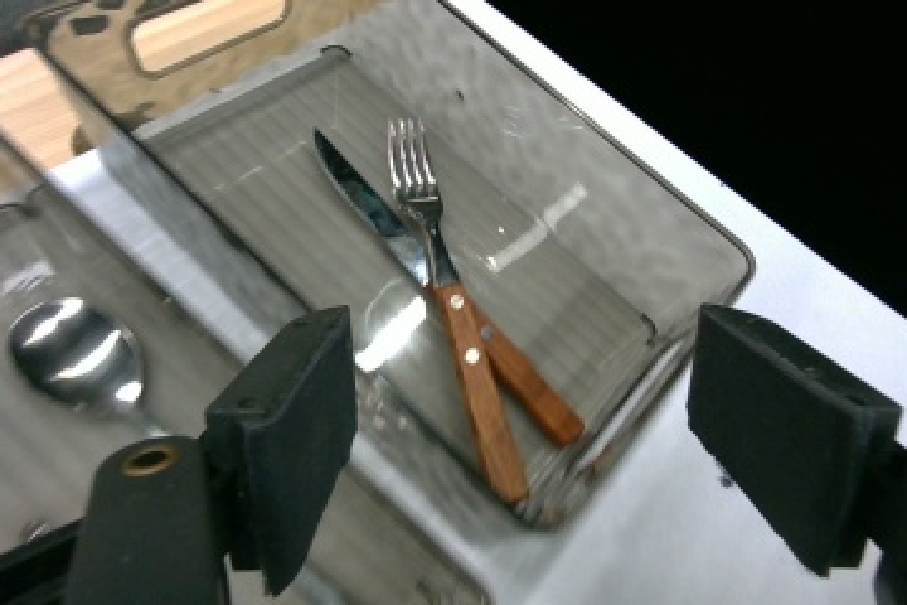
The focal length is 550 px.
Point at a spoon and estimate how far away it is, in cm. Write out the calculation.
Pixel: (71, 351)
Endpoints: (71, 409), (123, 322)
Apparent size = sqrt((123 - 71)^2 + (409 - 322)^2) = 101 px
True size ≈ 3.7 cm
Distance = focal length * true size / apparent size = 550 * 3.7 / 101 = 20.1 cm
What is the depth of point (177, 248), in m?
0.25
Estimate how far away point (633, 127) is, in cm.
37.3
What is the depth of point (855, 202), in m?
0.61
